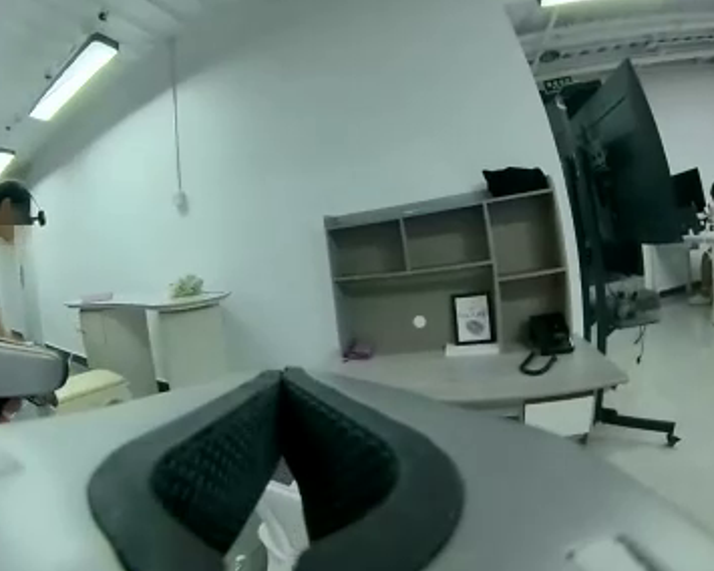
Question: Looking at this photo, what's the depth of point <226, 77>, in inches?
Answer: ~54.5in

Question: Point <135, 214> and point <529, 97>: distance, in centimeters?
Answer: ~241.2cm

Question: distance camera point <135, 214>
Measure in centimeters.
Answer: ~174.2cm

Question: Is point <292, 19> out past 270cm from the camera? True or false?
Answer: false

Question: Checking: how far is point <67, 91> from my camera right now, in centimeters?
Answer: ~116.6cm

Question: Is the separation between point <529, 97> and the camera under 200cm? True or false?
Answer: true

